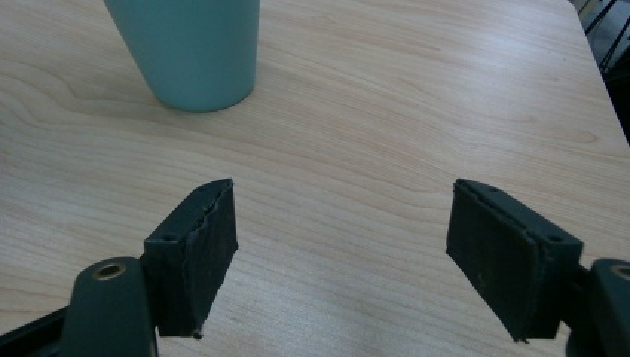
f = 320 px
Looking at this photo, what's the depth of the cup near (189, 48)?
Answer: approx. 16.2 centimetres
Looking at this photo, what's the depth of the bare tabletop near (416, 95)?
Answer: approx. 22.9 centimetres
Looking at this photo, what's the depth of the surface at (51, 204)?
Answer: approx. 15.4 centimetres
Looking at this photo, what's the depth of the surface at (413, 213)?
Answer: approx. 17.0 centimetres
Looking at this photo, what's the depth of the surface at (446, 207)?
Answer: approx. 17.4 centimetres
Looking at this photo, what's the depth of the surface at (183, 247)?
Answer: approx. 6.5 centimetres
